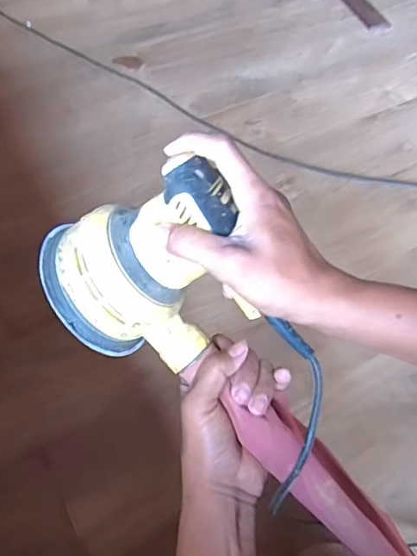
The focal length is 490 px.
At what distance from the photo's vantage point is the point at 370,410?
0.691 meters

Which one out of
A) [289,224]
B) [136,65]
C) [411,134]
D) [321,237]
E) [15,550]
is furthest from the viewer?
[136,65]

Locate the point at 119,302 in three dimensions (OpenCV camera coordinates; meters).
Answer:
(-0.066, 0.018, 0.370)

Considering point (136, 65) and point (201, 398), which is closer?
point (201, 398)

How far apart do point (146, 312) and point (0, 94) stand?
0.900 m

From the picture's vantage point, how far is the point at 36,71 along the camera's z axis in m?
1.089

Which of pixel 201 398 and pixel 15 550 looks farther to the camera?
pixel 15 550

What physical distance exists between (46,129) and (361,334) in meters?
0.884

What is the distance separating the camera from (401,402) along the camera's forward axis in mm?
689

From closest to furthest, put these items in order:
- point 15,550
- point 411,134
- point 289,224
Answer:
point 289,224 → point 15,550 → point 411,134

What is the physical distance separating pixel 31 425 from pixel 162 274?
1.373ft

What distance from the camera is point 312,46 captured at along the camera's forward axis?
3.924 feet

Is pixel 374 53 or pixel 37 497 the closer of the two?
pixel 37 497

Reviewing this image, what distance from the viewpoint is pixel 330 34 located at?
1222 mm

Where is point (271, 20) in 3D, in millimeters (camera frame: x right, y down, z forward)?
(164, -667, 1242)

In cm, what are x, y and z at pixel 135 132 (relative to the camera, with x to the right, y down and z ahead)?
(-15.2, -30.4, 101.5)

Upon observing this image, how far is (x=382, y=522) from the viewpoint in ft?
1.474

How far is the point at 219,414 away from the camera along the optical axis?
388 millimetres

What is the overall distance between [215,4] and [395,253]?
3.017 feet

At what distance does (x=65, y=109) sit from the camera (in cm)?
103.5

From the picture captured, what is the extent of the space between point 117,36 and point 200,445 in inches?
42.95

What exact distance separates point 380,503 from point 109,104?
2.928 ft

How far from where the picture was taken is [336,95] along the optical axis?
1096 mm
